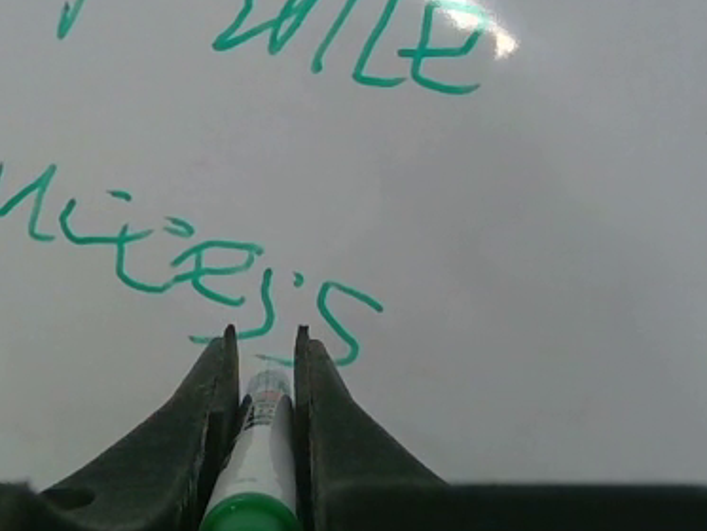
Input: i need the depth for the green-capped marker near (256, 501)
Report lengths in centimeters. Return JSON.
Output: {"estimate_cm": 8.1}
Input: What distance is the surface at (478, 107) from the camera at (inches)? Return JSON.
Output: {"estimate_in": 10.0}
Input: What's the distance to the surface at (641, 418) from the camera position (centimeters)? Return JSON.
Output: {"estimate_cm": 28.1}
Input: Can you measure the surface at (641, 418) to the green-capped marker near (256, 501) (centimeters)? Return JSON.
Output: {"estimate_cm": 23.3}
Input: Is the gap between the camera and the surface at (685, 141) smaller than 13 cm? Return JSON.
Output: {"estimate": false}
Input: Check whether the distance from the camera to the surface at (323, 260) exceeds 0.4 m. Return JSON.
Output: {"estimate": false}
